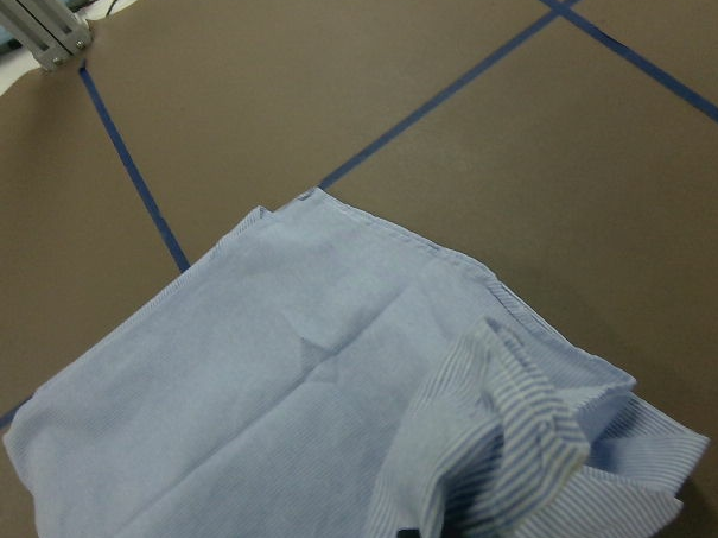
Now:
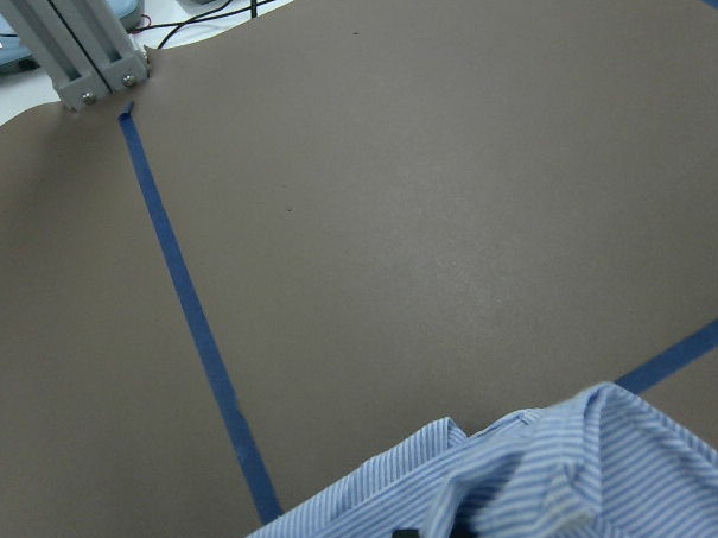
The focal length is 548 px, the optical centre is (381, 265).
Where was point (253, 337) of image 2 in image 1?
[166, 181]
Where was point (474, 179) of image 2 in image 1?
[285, 73]
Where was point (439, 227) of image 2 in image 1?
[264, 104]
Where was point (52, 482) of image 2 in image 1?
[73, 267]
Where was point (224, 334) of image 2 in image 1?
[151, 183]
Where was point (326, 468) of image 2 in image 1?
[204, 233]
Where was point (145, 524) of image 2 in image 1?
[120, 274]
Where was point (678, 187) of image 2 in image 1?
[393, 58]
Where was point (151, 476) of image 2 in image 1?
[120, 254]
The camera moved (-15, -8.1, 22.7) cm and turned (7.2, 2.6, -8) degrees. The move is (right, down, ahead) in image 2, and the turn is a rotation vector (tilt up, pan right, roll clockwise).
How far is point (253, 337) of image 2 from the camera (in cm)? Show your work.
Same point in image 1: (166, 181)
Lens distortion: small
Without the rotation = (166, 181) rotated by (-7.2, -2.6, 8) degrees = (149, 219)
Shift in y = 219 − 337 = -118 px
Pixels from centre = 219 − 265 = -46 px
Depth = (focal length × move down − pixels from centre × move ahead) ÷ shift = (548 × (-8.1) − (-46) × 22.7) ÷ (-118) = (-4438.8 − (-1044.2)) ÷ (-118) = -3394.6 ÷ (-118) = 28.8 cm
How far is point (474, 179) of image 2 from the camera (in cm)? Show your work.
Same point in image 1: (285, 73)
Lens distortion: small
Without the rotation = (285, 73) rotated by (-7.2, -2.6, 8) degrees = (285, 133)
Shift in x = 285 − 474 = -189 px
Pixels from centre = 285 − 381 = -96 px
Depth = (focal length × move right − pixels from centre × move ahead) ÷ shift = (548 × (-15) − (-96) × 22.7) ÷ (-189) = (-8220 − (-2179.2)) ÷ (-189) = -6040.8 ÷ (-189) = 32.0 cm
